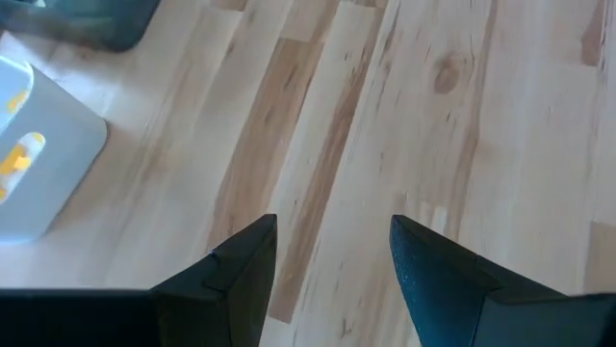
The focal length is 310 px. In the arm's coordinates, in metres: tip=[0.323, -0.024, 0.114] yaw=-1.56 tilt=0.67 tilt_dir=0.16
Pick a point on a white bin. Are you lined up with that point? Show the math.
White bin: pixel (52, 130)
Where the gripper would land if lowered vertically: (345, 254)
Offset right in the image ≈ -0.209 m
Offset up in the image ≈ 0.085 m
Image right, in the arm's axes = (cos(yaw), sin(yaw)) = (cos(-1.56), sin(-1.56)) = (0.011, -1.000)
Image up, in the arm's axes = (-sin(yaw), cos(yaw)) = (1.000, 0.011)
Move = offset right · image right + offset up · image up = -0.209 · (0.011, -1.000) + 0.085 · (1.000, 0.011) = (0.083, 0.210) m
New position = tip + move = (0.323, -0.024) + (0.083, 0.210) = (0.406, 0.186) m
Length of the move = √(0.083² + 0.210²) = 0.226 m
Lined up (within 0.02 m)? 0.226 ≥ 0.02, so no
